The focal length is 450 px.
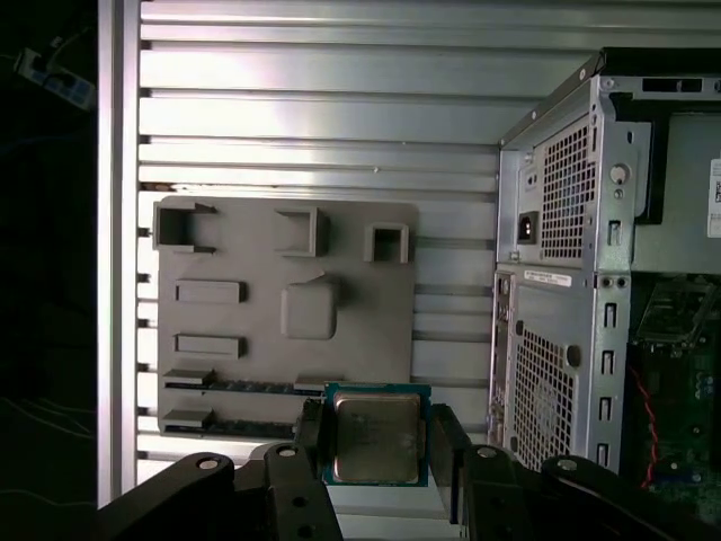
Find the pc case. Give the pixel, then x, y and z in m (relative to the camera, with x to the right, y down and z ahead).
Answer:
[552, 282], at (0.109, 0.002, 0.250)

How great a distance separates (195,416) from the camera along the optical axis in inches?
14.68

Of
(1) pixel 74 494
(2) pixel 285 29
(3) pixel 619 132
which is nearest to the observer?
(3) pixel 619 132

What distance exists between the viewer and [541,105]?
274mm

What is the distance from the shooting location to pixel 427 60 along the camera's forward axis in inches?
14.46

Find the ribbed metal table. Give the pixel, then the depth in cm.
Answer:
(316, 125), 37.5 cm

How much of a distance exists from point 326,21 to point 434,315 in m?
0.262

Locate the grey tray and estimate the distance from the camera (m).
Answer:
[225,247], 0.377 m

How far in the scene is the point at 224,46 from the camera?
0.375 m

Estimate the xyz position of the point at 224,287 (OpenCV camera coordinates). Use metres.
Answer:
(-0.110, 0.007, 0.369)

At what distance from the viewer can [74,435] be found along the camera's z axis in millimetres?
1287

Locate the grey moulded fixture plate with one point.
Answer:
(282,292)

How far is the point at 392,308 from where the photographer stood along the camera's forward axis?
376 millimetres

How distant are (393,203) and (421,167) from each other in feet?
0.128

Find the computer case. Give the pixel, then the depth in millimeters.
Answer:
[563,192], 274 millimeters

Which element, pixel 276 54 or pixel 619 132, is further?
pixel 276 54

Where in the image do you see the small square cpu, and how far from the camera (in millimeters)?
(376,434), 153 millimeters

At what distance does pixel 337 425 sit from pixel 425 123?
11.38 inches

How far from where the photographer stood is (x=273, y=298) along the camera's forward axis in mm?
378

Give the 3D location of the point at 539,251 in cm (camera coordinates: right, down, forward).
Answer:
(12.7, -1.9, 31.2)

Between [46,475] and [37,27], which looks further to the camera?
[46,475]

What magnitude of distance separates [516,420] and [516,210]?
16.2 cm

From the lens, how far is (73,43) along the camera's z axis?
1200 millimetres
